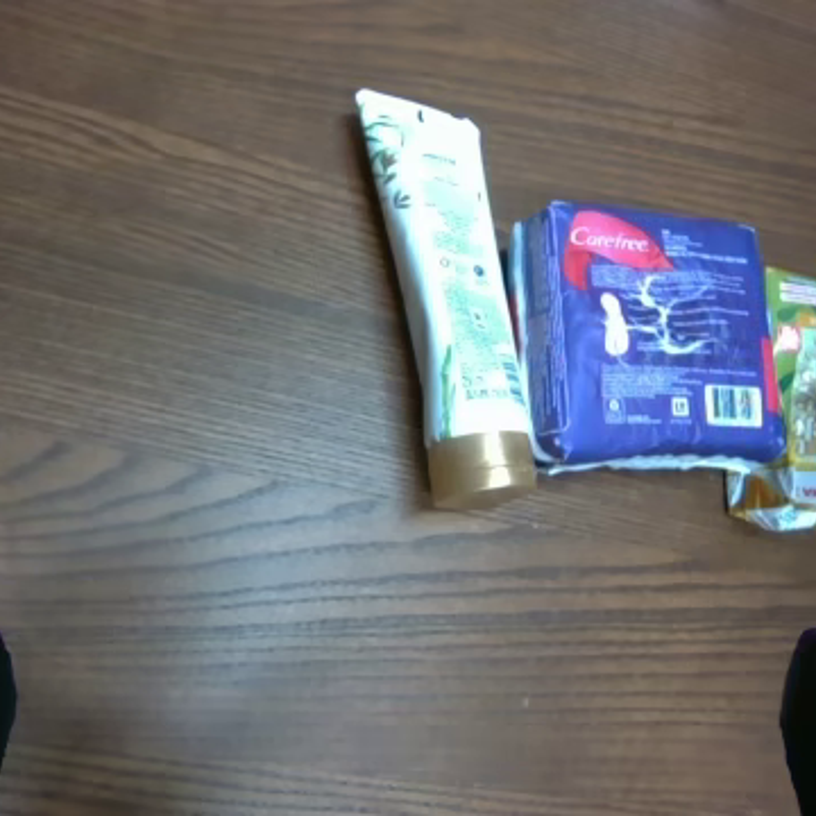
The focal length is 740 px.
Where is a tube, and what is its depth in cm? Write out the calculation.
Location: (425, 157)
Edges: (405, 302), (502, 284)
Apparent size = √((502 - 405)² + (302 - 284)²) = 99 px
Actual size ≈ 4.9 cm
Distance from the camera = focal length × actual size / apparent size = 740 × 4.9 / 99 = 36.6 cm
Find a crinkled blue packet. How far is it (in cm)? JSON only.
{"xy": [638, 282], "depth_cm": 34.7}
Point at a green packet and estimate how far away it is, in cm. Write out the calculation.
Location: (799, 495)
Edges: (775, 268), (795, 530)
Apparent size = √((795 - 775)² + (530 - 268)²) = 263 px
Actual size ≈ 13.9 cm
Distance from the camera = focal length × actual size / apparent size = 740 × 13.9 / 263 = 39.1 cm
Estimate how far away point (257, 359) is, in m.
0.348
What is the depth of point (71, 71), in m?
0.358
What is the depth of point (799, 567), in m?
0.401
